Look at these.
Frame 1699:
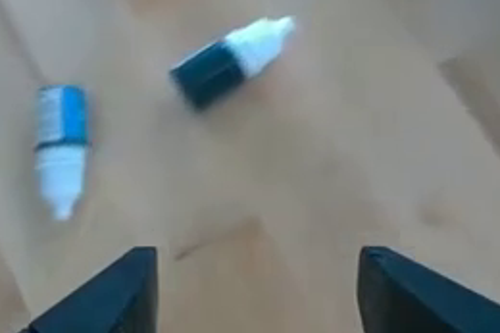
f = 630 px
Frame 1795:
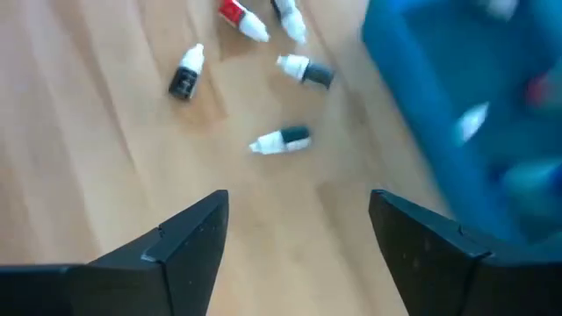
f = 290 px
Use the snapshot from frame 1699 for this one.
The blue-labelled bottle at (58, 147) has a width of 18 mm.
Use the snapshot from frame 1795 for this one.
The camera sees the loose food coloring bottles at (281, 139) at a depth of 229 mm.
